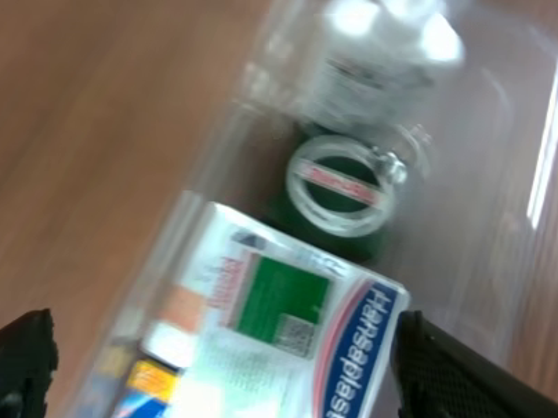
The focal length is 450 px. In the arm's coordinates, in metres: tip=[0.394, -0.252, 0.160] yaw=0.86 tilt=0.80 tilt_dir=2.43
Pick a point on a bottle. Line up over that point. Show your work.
Bottle: pixel (386, 58)
Spot straight below the gripper: (223, 333)
Offset right in the image ≈ 0.073 m
Offset up in the image ≈ 0.118 m
Image right, in the arm's axes = (cos(yaw), sin(yaw)) = (cos(0.86), sin(0.86)) = (0.652, 0.758)
Image up, in the arm's axes = (-sin(yaw), cos(yaw)) = (-0.758, 0.652)
Move = offset right * image right + offset up * image up = 0.073 * (0.652, 0.758) + 0.118 * (-0.758, 0.652) = (-0.042, 0.132) m
New position = tip + move = (0.394, -0.252) + (-0.042, 0.132) = (0.352, -0.120) m
Length of the move = sqrt((-0.042)^2 + 0.132^2) = 0.139 m
Lined up to begin with (within 0.02 m)? 0.139 >= 0.02, so no
